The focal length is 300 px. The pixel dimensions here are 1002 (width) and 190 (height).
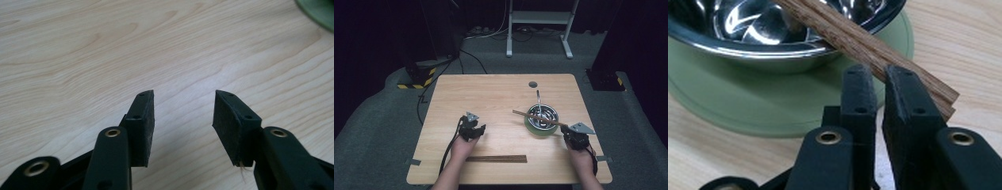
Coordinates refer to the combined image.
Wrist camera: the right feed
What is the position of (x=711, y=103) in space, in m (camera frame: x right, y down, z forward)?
(-0.062, 0.004, 0.157)

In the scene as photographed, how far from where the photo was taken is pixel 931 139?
74 mm

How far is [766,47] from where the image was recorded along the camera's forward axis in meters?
0.120

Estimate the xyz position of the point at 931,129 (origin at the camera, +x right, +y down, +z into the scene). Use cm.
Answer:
(2.4, 0.8, 7.5)

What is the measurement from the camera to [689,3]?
16.6cm

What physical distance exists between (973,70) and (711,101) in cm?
15.6

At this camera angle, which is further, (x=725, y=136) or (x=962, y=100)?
(x=962, y=100)

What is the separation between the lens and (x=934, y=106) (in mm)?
78

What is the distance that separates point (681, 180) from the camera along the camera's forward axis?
139 mm

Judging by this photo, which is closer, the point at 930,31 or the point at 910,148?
the point at 910,148

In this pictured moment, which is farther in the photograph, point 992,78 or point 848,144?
point 992,78

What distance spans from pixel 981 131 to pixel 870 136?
112 millimetres

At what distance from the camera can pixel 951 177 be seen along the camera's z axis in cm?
6.2

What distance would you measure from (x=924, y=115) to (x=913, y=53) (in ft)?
0.401

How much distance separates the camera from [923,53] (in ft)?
0.639

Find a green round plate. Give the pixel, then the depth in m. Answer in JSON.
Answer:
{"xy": [739, 105], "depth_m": 0.158}

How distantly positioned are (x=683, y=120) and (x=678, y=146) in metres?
0.014

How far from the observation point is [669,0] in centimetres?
14.9
